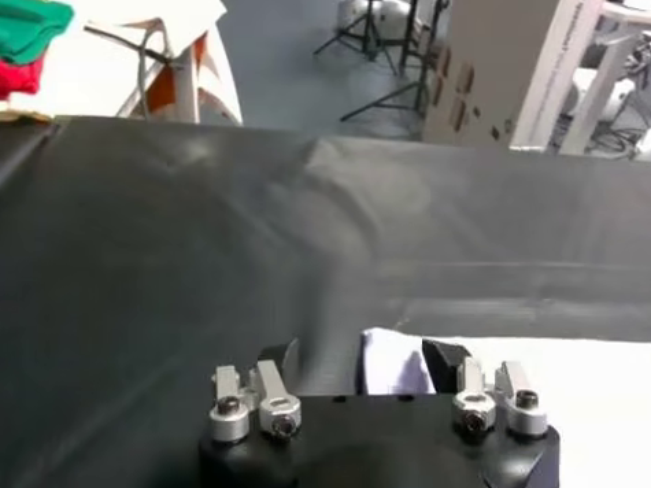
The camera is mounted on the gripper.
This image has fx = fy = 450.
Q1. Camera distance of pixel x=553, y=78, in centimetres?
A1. Approximately 107.9 centimetres.

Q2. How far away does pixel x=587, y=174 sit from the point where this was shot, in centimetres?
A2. Somewhere near 40.1 centimetres.

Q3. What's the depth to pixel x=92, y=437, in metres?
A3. The depth is 0.191 metres.

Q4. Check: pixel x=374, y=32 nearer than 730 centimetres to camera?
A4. yep

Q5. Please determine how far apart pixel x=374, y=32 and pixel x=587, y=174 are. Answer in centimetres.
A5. Approximately 299.1 centimetres.

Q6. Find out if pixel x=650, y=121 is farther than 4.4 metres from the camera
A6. nope

